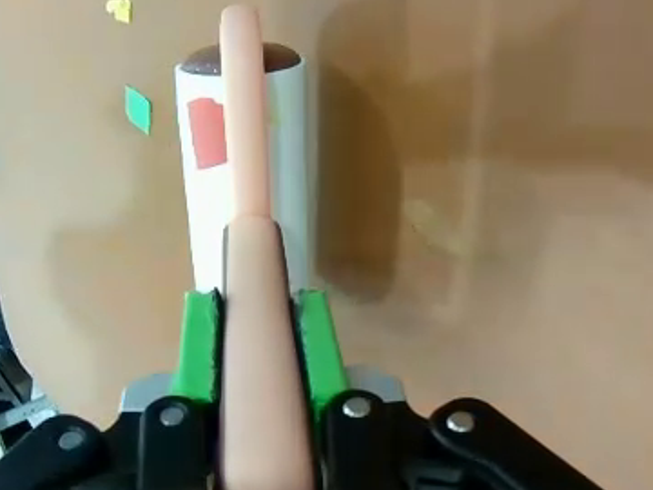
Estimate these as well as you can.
distance camera to the point at x=510, y=33 (centimeters): 17.2
distance camera to the point at x=637, y=189 (centimeters): 15.7
distance camera to the point at x=441, y=269 (centimeters): 21.6
distance camera to the point at x=162, y=80 (centimeters): 31.8
distance camera to the point at x=245, y=216 (centimeters): 16.6
